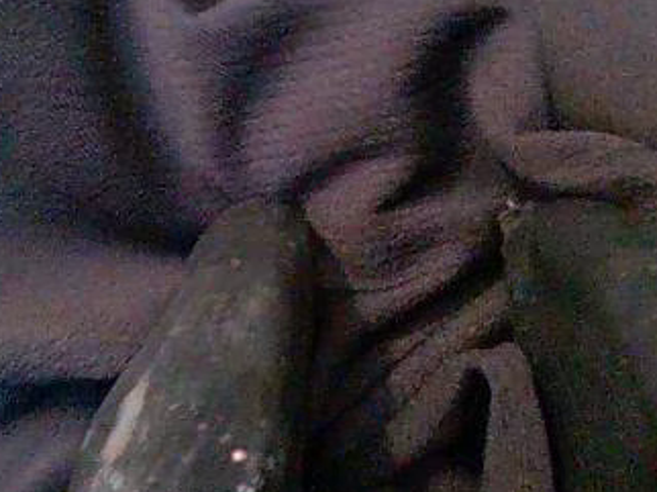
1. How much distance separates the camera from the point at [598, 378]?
The point at [598, 378] sits about 75 millimetres away.
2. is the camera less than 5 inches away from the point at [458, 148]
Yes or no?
Yes.
